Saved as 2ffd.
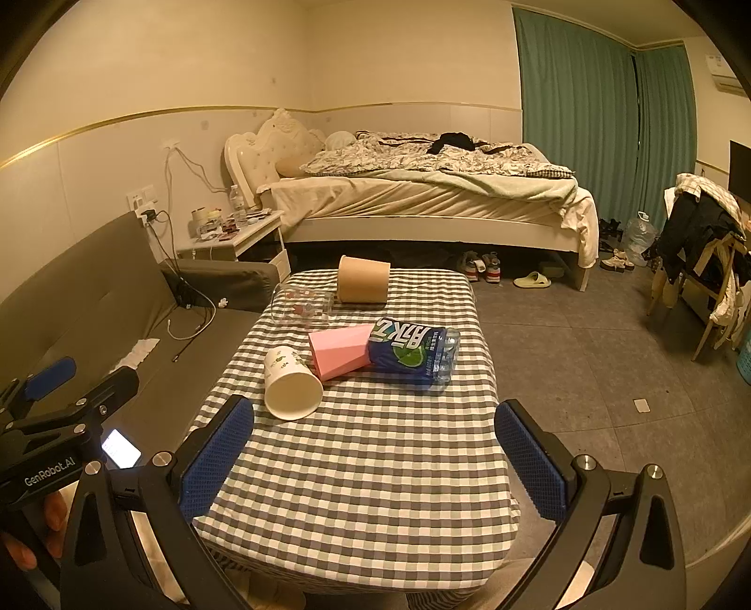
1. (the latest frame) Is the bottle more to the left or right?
left
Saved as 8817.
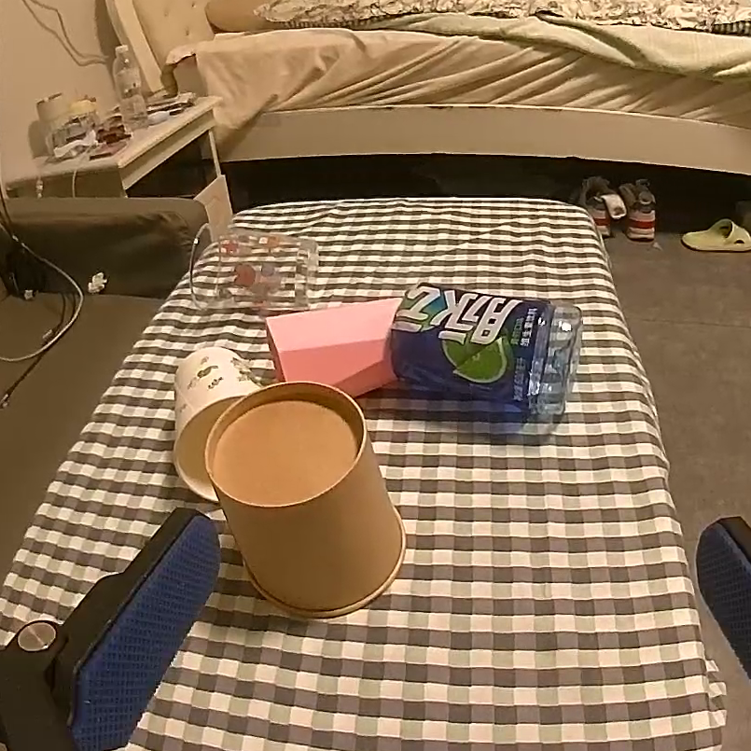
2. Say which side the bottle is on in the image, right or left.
right
